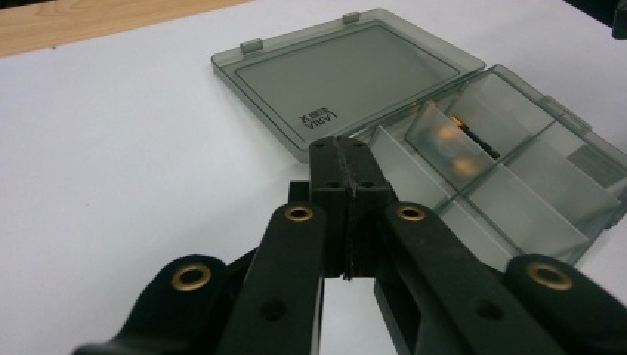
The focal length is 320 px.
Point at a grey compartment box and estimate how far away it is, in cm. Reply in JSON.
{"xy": [553, 181], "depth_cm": 22.5}
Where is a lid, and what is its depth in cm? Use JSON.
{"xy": [323, 77], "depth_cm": 28.4}
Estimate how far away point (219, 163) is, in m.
0.223
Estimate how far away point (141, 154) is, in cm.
21.7
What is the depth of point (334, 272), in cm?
8.8
